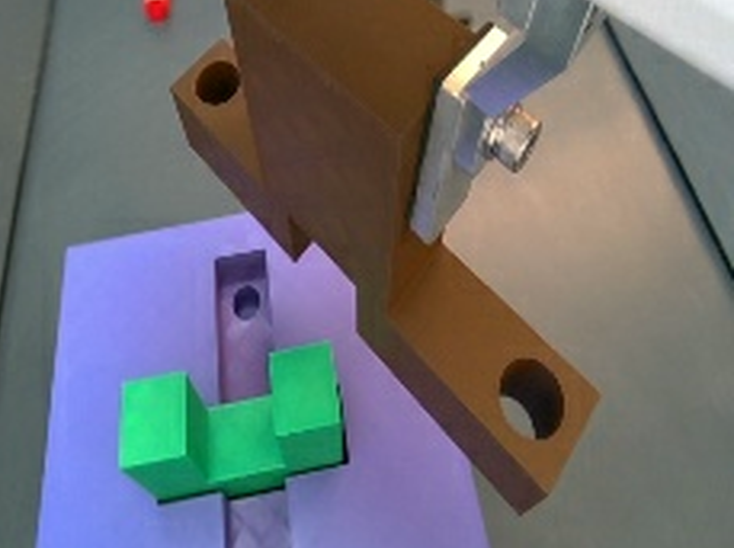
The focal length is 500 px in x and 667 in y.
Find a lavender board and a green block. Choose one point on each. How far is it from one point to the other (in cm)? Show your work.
Lavender board: at (389, 539), depth: about 25.4 cm
Green block: at (309, 415), depth: about 22.7 cm
Difference in the image plane: about 6.9 cm
Depth difference = 25.4 - 22.7 = 2.7 cm
Distance = sqrt(difference in the image plane^2 + depth difference^2) = sqrt(6.9^2 + 2.7^2) = 7.4 cm
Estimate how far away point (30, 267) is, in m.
0.392
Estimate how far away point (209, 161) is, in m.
0.253
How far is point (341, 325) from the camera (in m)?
0.303
